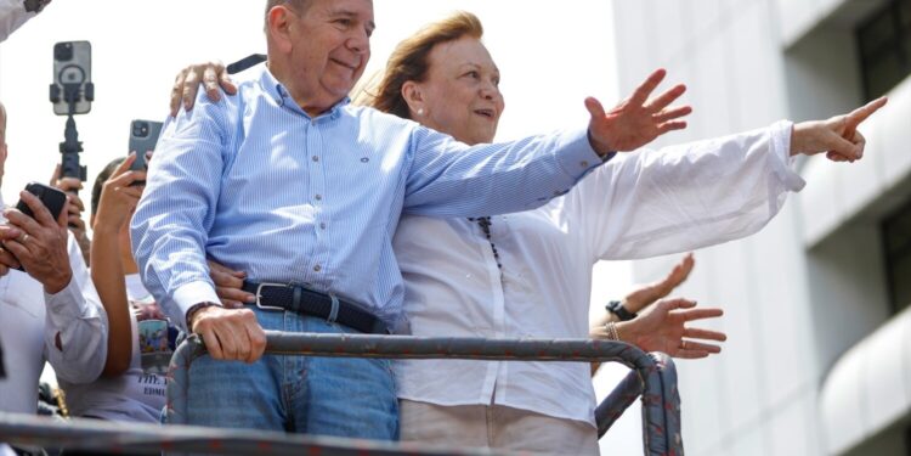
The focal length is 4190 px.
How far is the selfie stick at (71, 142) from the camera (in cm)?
1444.5
